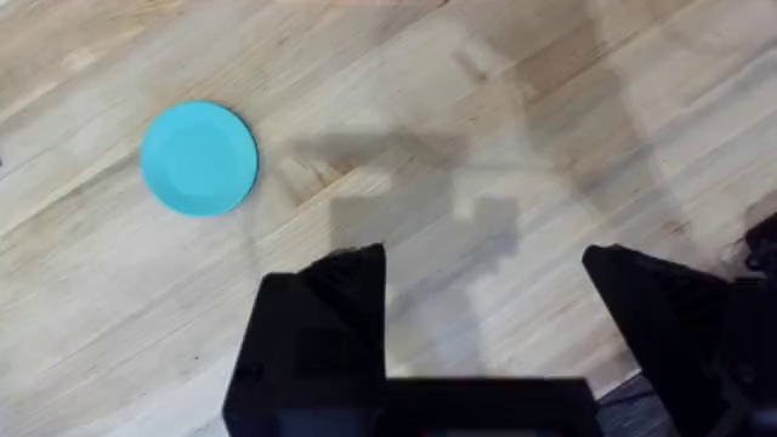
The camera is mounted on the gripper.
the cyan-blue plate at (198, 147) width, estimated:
11.6 cm
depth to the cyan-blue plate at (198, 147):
44.6 cm
